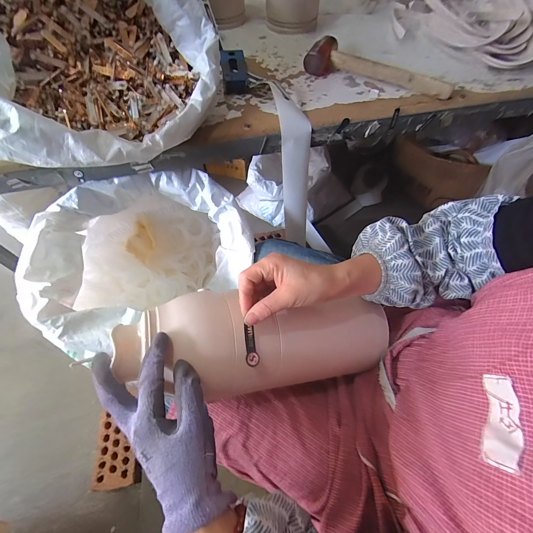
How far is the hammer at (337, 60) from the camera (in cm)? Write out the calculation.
Edge pixels: (303, 59), (454, 87)
True size across the view ≈ 30.8 cm
Size in pixels = √((454 - 303)² + (87 - 59)²) = 154 px
Focal length ≈ 270 px
Distance = focal length · true size / size in pixels = 270 · 30.8 / 154 = 54.0 cm
